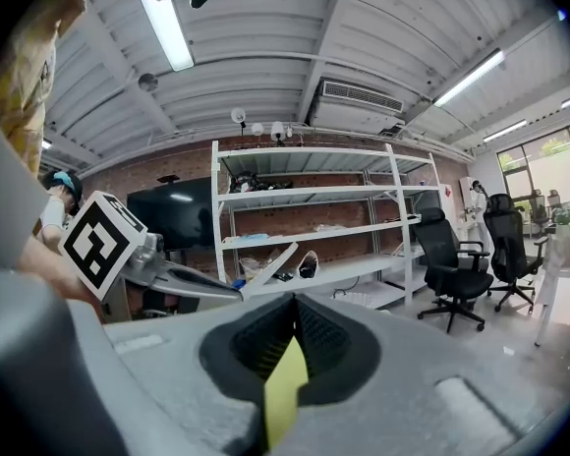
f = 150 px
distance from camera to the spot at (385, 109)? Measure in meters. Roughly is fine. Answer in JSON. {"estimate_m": 1.52}
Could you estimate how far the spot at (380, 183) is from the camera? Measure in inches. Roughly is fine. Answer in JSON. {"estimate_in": 84}
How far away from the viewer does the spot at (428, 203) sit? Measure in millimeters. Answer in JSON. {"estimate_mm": 1860}
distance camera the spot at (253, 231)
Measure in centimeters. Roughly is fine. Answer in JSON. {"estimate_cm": 192}
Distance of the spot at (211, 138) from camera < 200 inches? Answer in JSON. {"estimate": true}
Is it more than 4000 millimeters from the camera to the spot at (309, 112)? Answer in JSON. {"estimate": false}
